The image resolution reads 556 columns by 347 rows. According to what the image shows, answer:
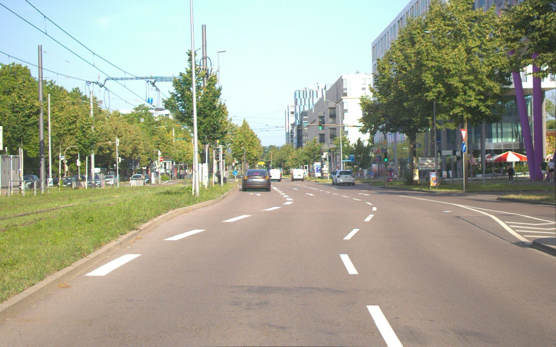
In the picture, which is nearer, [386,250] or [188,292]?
[188,292]

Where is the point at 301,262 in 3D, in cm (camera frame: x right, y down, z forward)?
(39, 139, 1504)

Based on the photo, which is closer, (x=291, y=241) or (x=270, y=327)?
(x=270, y=327)

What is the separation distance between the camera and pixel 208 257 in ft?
51.4

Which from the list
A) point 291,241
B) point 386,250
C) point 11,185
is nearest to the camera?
point 386,250

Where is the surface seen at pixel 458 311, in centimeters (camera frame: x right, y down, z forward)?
(184, 141, 998)

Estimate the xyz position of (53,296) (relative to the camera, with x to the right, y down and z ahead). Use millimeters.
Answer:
(-2463, 1388, 10964)

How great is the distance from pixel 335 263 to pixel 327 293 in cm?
345

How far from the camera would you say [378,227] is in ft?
74.0

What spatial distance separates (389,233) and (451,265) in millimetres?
6032

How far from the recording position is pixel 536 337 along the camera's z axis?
8.52m

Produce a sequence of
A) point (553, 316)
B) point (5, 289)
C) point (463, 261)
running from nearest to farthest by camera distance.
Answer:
1. point (553, 316)
2. point (5, 289)
3. point (463, 261)

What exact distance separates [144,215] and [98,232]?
5422mm

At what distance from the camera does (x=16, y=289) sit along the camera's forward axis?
34.8 feet

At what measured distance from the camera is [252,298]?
1102 centimetres

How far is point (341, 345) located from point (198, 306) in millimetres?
2727

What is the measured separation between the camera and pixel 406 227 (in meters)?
22.4

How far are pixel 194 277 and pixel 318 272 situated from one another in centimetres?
182

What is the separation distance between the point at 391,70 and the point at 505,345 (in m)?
71.6

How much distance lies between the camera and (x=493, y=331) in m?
8.86

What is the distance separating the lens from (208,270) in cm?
1383

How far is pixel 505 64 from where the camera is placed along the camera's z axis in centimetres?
5665

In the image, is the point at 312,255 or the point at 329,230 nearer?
the point at 312,255
